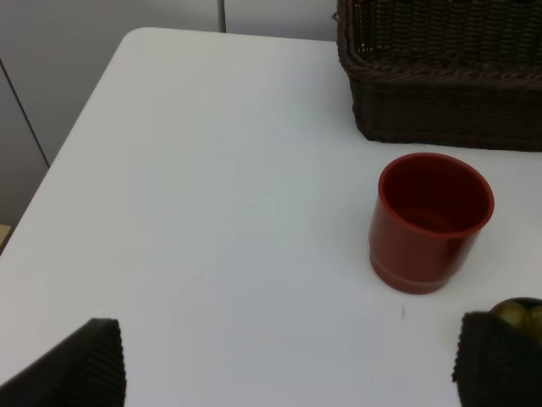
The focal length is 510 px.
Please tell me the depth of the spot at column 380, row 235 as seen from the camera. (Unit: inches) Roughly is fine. 15
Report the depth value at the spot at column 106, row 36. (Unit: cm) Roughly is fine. 68
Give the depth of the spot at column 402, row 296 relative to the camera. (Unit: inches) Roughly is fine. 16
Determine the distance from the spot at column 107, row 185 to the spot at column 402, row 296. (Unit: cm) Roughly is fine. 28
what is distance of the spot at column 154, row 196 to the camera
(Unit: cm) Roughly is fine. 47
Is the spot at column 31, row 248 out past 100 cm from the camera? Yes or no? no
